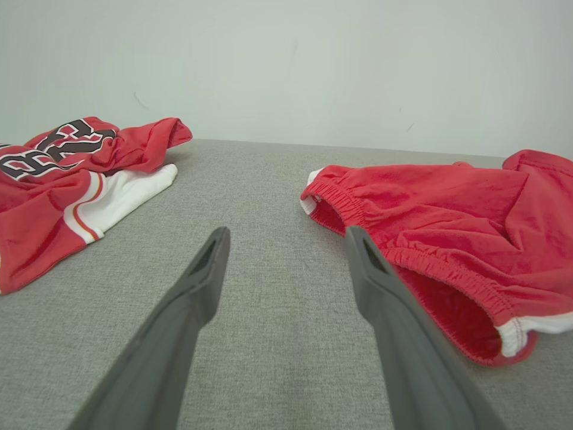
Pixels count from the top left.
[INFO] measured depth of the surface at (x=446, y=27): 505 mm
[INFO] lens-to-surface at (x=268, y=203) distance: 278 mm
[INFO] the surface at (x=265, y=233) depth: 242 mm
